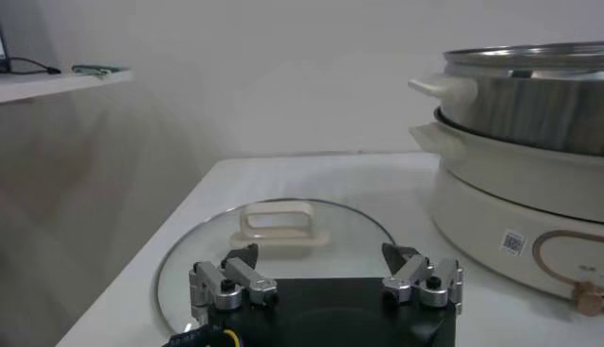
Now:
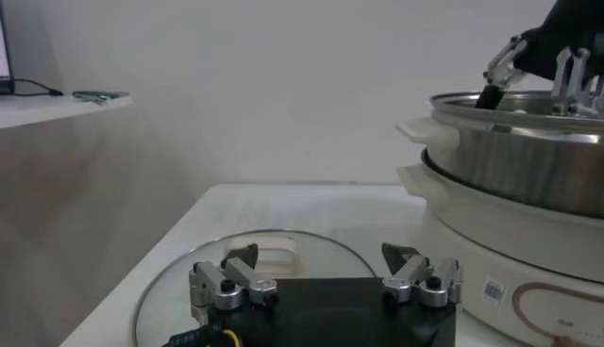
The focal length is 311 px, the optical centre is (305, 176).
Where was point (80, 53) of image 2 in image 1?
[74, 28]
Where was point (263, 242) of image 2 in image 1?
[277, 208]
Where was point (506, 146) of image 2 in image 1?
[527, 92]
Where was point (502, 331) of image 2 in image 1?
[520, 281]
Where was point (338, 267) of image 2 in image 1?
[352, 230]
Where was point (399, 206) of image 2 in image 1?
[409, 172]
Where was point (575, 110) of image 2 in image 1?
[600, 49]
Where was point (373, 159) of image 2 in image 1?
[380, 126]
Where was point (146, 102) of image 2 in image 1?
[146, 77]
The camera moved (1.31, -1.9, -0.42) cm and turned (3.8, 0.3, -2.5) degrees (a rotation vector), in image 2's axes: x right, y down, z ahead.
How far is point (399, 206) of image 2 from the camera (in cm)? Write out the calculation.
Same point in image 1: (409, 172)
Lens distortion: small
Corrected for the turn = (409, 172) rotated by (-3.8, -0.3, 2.5) degrees = (407, 197)
Shift in y = 197 − 206 = -9 px, too small to triangulate
Depth by eye ≈ 59.5 cm
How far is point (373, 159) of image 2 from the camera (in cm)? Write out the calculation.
Same point in image 1: (380, 126)
Lens distortion: small
Corrected for the turn = (380, 126) rotated by (-3.8, -0.3, 2.5) degrees = (379, 150)
Shift in y = 150 − 159 = -9 px, too small to triangulate
Depth by eye ≈ 69.1 cm
